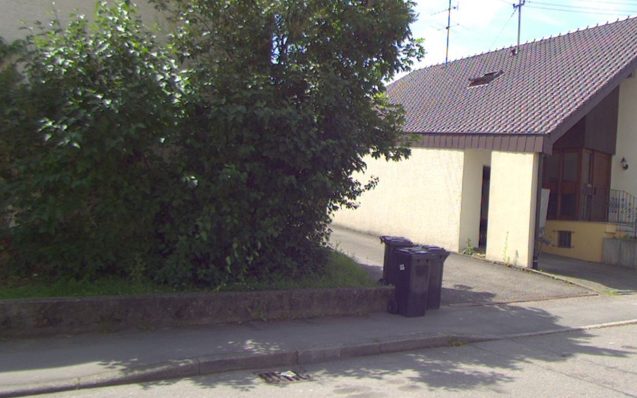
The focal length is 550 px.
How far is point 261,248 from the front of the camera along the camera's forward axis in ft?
26.8

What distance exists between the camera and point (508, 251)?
41.7 ft

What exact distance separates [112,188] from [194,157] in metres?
1.08

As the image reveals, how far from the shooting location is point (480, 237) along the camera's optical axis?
1594 centimetres

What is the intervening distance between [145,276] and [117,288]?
0.54 m

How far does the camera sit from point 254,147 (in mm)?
7278

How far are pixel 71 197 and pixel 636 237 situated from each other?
1341 centimetres

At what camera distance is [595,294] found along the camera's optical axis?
9.76m

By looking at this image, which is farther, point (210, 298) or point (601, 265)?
point (601, 265)

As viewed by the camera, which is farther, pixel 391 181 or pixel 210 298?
pixel 391 181

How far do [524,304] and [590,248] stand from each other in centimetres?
772

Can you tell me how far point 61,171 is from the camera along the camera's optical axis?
6.78 metres

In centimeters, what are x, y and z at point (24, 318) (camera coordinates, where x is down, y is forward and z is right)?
(122, 616, -307)

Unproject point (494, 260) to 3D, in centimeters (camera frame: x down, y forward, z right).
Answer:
(143, 1305, 429)

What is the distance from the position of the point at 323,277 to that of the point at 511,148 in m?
6.86

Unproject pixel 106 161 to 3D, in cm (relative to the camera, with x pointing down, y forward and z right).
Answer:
(-42, 683, -246)

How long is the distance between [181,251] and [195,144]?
1.33 meters

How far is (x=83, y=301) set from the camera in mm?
6367

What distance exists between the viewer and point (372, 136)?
29.7 ft

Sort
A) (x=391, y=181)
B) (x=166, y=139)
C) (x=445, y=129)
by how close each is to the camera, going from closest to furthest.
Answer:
(x=166, y=139)
(x=445, y=129)
(x=391, y=181)

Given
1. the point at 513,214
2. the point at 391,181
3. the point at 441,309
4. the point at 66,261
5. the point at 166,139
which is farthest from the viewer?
the point at 391,181

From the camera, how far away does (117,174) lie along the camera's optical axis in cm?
718

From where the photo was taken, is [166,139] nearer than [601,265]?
Yes
